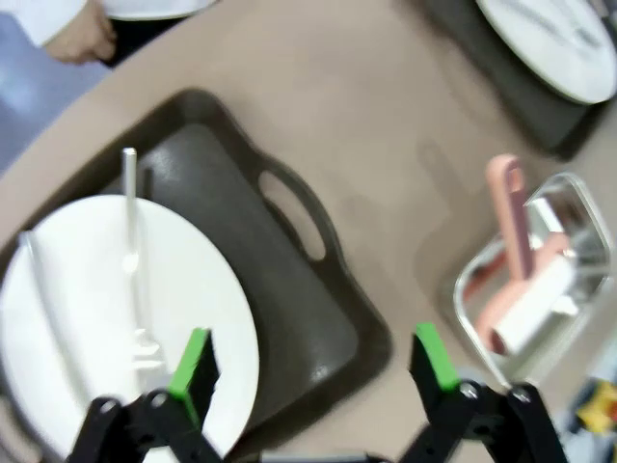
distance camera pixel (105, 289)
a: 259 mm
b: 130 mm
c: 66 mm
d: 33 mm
a: 259 mm
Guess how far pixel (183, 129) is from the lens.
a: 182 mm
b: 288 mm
b: 288 mm
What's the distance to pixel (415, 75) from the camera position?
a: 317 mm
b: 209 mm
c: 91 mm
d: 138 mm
a: 317 mm
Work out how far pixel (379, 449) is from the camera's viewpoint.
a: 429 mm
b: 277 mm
b: 277 mm
